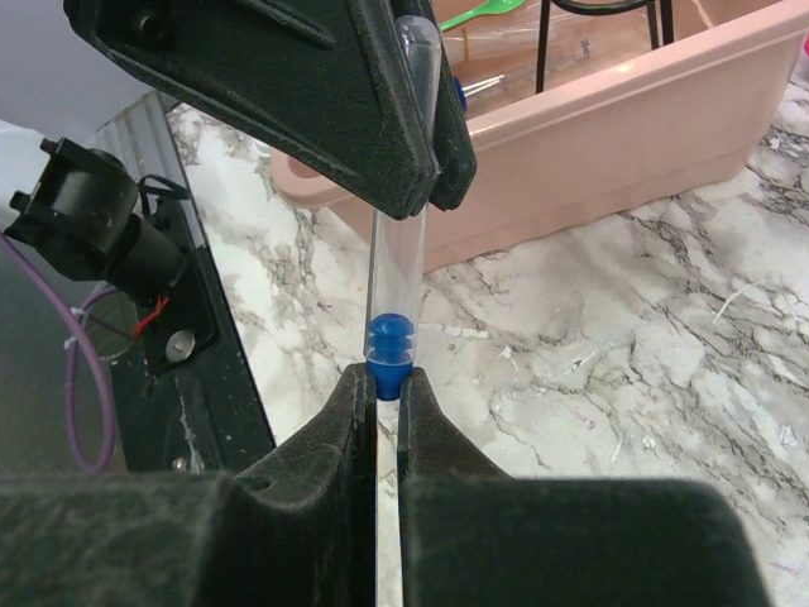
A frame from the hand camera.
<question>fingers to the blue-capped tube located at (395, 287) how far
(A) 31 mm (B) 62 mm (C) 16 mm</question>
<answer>A</answer>
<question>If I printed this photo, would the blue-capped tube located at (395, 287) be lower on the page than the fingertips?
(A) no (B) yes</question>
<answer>A</answer>
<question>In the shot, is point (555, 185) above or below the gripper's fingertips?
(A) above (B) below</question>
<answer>A</answer>
